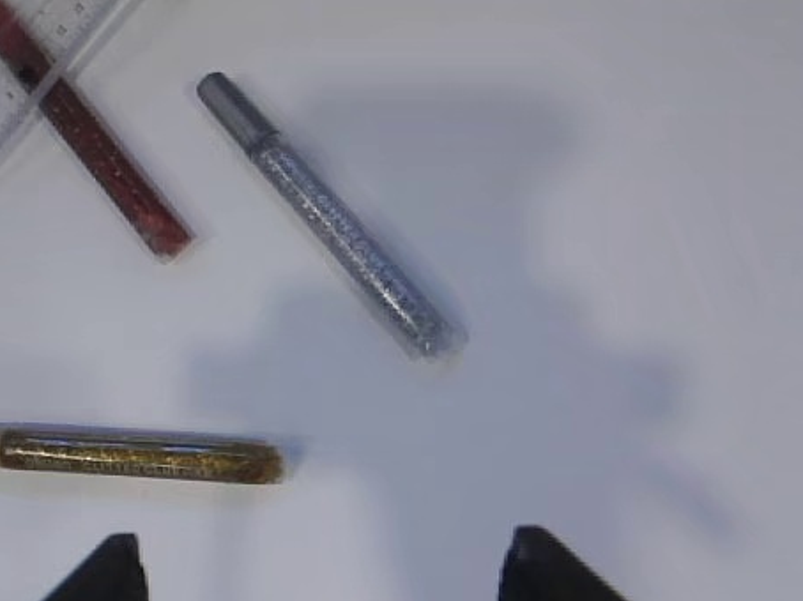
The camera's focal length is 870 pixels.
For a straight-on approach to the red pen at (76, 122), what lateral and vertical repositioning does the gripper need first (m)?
Go 0.082 m to the left and 0.025 m up.
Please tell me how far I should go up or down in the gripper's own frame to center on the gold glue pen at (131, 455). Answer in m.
The up/down move of the end effector in its own frame that lines it up with the gold glue pen at (131, 455) is 0.075 m down.
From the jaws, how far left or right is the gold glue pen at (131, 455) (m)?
Around 0.061 m to the left.
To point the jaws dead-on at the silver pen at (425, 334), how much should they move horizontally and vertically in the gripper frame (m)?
To center the silver pen at (425, 334) on the tool axis, the gripper moves 0.039 m to the right and 0.035 m down.
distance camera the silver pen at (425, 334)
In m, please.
The depth is 0.290 m.
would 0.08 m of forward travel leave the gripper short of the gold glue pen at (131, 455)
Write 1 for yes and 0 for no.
1
